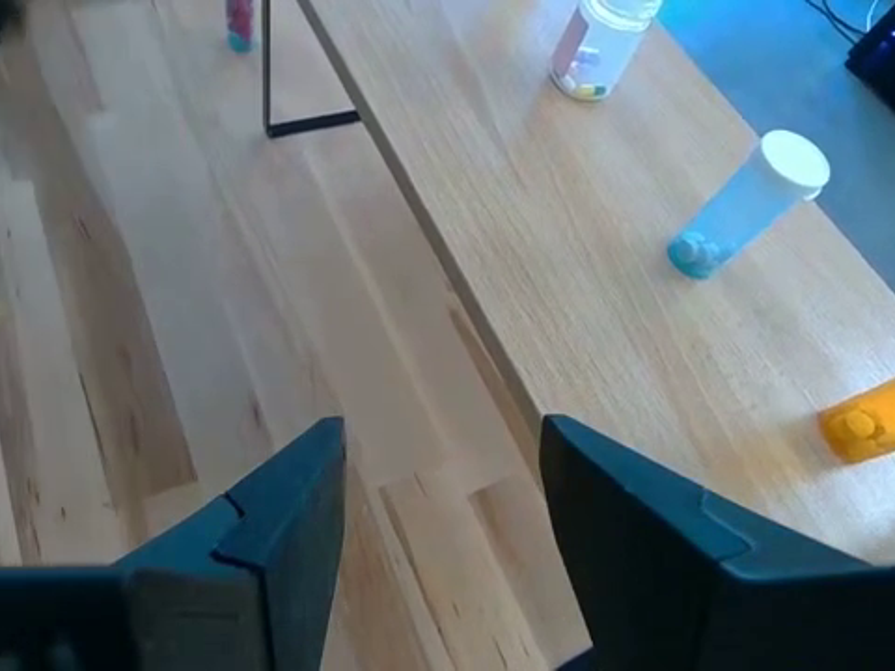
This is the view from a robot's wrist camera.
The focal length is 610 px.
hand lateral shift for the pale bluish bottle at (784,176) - 5 in to the right
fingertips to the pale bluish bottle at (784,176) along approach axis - 5 in
